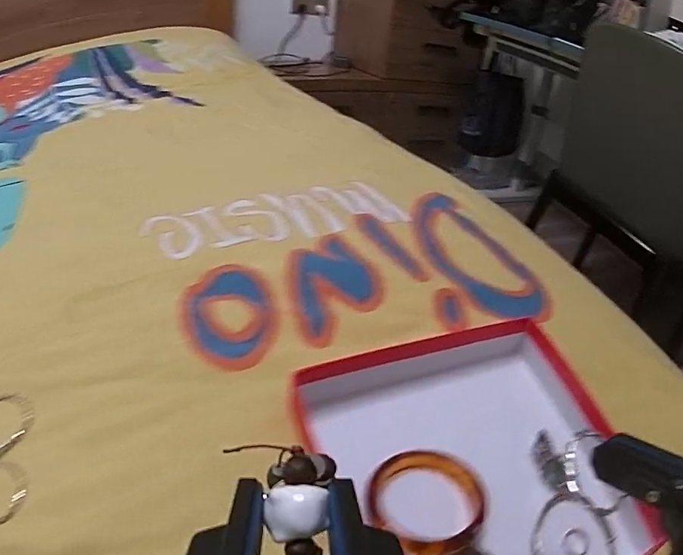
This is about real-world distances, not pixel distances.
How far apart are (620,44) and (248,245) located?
3.045ft

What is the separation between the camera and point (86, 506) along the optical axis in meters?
0.221

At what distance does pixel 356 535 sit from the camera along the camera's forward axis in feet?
0.281

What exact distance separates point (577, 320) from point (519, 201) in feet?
5.316

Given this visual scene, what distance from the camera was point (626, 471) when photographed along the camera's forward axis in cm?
15.3

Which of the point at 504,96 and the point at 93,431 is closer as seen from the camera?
the point at 93,431

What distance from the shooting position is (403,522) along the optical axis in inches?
9.76

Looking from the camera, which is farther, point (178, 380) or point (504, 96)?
point (504, 96)

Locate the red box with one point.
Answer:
(303, 403)

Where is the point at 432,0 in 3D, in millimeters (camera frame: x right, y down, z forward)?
(354, -1048, 1482)

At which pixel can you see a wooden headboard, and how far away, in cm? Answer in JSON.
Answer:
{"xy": [25, 38], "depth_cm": 115.9}

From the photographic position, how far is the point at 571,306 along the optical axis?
1.490ft

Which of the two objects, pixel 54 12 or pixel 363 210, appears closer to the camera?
pixel 363 210

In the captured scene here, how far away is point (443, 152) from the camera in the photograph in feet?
6.375

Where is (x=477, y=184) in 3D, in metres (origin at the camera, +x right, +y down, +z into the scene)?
(0.583, -0.413, 1.911)

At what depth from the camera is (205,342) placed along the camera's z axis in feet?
1.117

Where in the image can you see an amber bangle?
(427, 501)

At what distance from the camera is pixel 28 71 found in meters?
0.989

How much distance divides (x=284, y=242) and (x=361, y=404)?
20.2 centimetres

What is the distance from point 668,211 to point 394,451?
0.881 meters

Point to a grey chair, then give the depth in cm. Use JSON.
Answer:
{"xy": [649, 164], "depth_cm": 81.6}
